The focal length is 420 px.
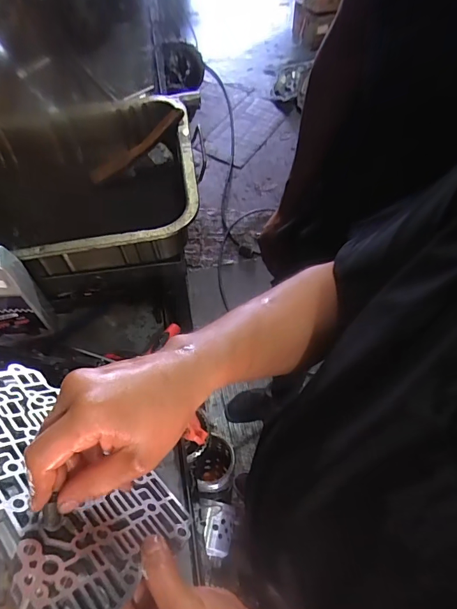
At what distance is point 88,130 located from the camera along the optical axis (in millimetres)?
848

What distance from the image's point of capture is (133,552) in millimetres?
272

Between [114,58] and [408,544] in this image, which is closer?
[408,544]

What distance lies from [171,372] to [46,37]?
130.8cm

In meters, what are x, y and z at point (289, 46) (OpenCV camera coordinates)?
(0.309, -1.366, 2.464)

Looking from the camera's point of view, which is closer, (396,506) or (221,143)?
(396,506)

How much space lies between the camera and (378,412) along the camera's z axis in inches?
11.50

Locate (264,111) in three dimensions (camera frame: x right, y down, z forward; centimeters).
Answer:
(16.4, -94.4, 223.5)

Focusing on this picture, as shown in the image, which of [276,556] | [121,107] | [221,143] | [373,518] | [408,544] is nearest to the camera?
[408,544]

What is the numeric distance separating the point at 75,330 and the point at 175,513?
0.493m

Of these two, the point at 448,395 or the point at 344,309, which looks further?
the point at 344,309

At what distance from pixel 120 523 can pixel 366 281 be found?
0.925 feet

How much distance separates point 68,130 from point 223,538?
3.593 ft

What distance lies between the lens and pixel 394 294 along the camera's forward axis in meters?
0.319

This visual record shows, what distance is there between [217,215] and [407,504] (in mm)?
1729

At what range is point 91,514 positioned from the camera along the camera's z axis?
0.282 m

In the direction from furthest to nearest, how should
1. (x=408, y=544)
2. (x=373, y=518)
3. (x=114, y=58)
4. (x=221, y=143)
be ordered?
1. (x=221, y=143)
2. (x=114, y=58)
3. (x=373, y=518)
4. (x=408, y=544)

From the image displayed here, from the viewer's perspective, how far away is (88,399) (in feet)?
0.797

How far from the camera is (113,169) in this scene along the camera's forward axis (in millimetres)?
792

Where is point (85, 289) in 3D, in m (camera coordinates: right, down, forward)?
(-0.258, -0.024, 0.732)

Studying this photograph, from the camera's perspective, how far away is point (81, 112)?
0.826 m

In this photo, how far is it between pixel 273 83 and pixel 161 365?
2404mm

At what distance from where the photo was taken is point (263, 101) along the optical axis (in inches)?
89.95
